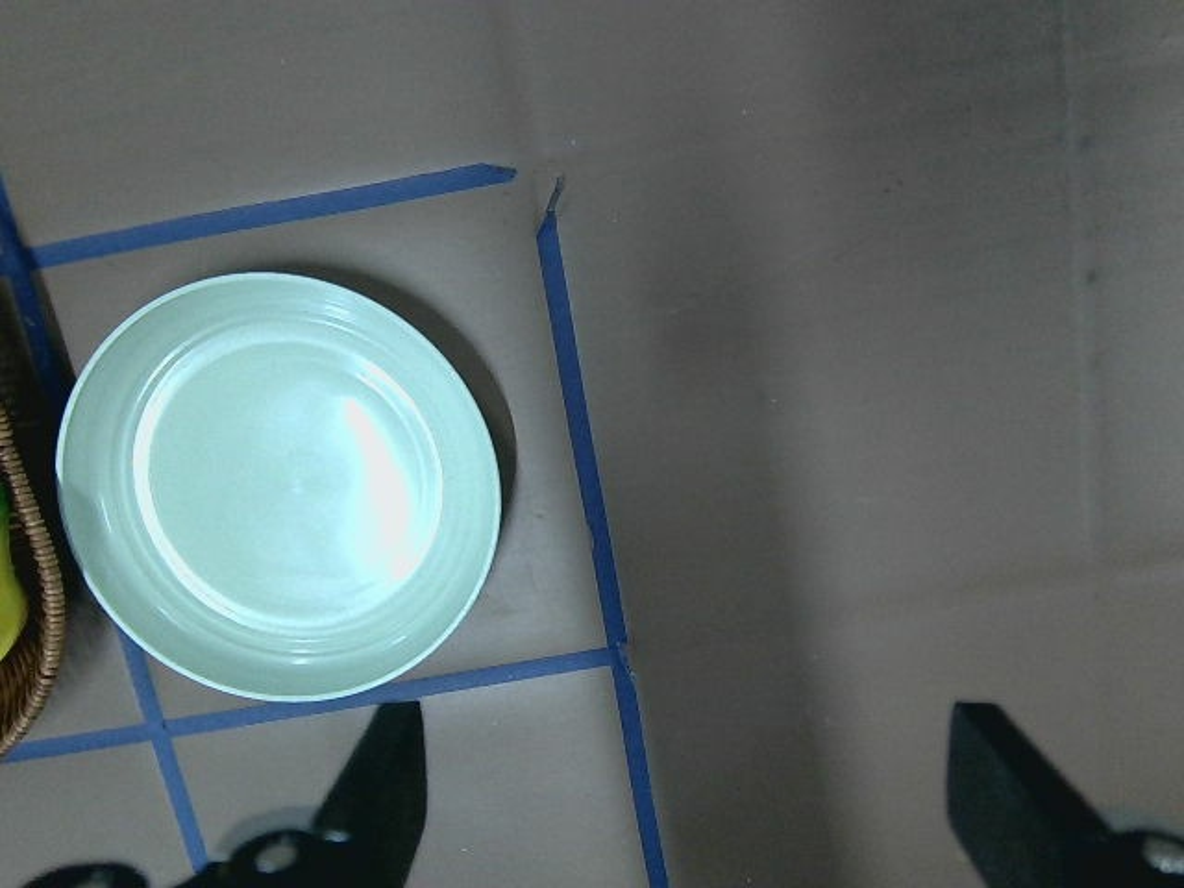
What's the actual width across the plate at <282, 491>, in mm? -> Approximately 198 millimeters.
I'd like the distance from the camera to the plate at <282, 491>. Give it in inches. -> Approximately 16.1 inches.
